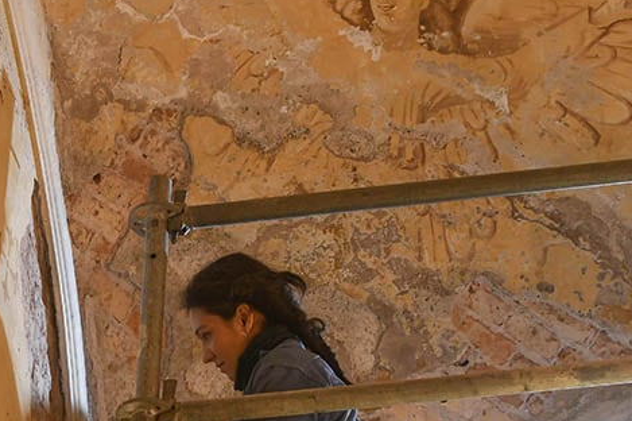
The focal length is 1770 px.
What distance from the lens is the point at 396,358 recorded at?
283 inches

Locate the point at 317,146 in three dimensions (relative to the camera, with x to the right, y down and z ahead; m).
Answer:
(0.00, -0.25, 6.98)

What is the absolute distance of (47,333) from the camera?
18.2 feet

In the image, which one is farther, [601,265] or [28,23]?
[601,265]

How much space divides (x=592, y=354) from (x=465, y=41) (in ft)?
4.61

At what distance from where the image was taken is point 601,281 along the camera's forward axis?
24.1ft

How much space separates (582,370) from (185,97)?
105 inches

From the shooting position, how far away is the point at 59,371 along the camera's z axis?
5.66 metres

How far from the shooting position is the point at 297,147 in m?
6.96

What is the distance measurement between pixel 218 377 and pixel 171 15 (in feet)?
4.68

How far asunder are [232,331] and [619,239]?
265cm

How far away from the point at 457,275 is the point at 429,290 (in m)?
0.13

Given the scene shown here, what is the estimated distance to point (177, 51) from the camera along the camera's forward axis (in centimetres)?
666

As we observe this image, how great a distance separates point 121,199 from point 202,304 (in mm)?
1469

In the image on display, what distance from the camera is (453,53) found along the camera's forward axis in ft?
23.2

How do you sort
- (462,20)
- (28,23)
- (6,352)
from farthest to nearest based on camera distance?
(462,20) > (28,23) > (6,352)

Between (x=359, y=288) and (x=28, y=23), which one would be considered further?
(x=359, y=288)

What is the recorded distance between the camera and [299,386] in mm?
4934

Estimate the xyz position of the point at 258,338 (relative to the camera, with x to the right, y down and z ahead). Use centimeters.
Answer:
(-17, 37, 514)

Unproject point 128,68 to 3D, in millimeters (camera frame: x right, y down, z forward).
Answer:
(-692, -525, 6562)

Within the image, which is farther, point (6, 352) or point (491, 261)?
point (491, 261)

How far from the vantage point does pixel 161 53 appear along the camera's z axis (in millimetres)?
6630

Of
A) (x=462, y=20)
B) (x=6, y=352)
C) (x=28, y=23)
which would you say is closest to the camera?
(x=6, y=352)
